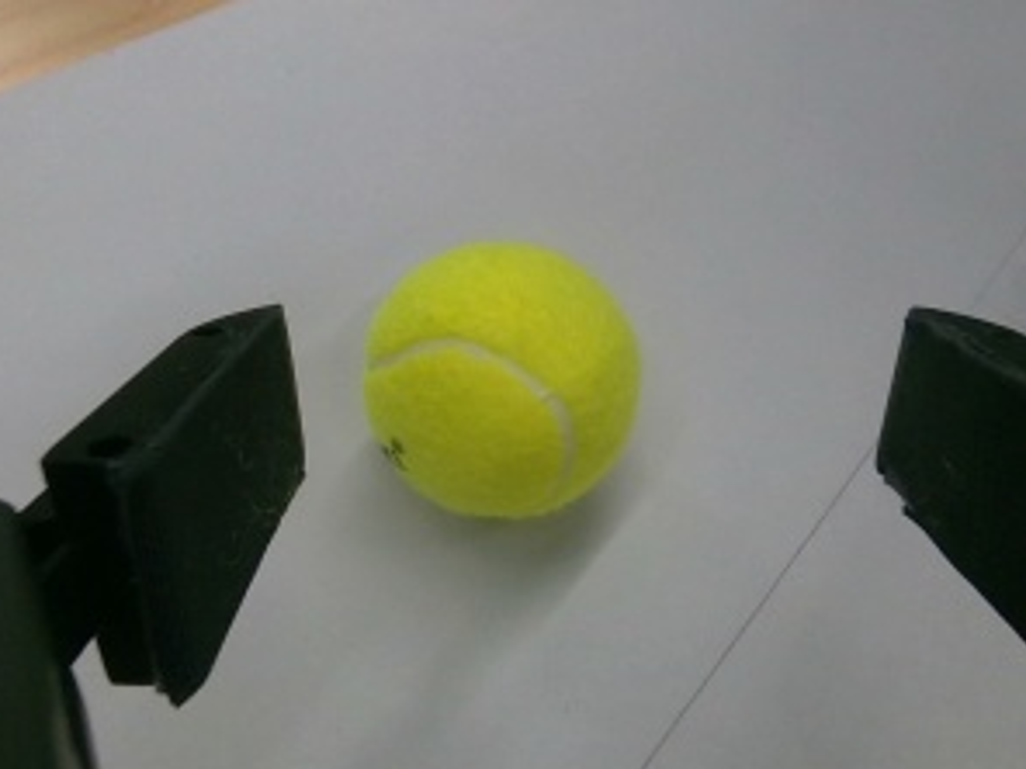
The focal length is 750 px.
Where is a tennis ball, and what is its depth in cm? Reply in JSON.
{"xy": [504, 379], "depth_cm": 15.4}
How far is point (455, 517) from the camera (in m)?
0.196
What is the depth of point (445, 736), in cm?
16.7
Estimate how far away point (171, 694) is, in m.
0.075
